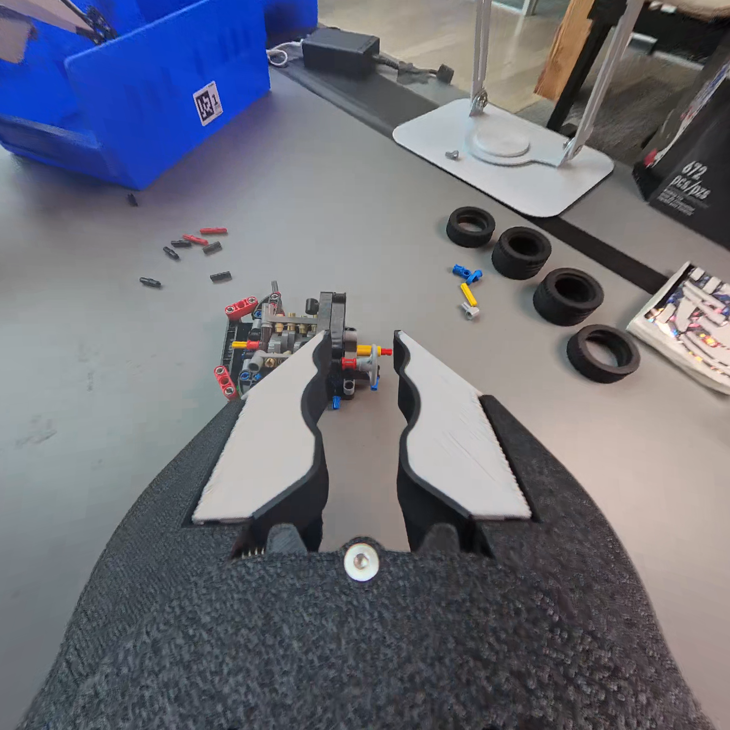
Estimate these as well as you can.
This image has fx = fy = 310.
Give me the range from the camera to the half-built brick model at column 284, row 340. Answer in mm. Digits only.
194
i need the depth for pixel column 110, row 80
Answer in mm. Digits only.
250
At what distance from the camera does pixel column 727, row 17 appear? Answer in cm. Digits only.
95.5
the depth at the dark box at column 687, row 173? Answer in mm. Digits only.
287
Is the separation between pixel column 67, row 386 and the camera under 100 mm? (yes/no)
no
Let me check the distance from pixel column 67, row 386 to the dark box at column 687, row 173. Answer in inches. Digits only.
21.6
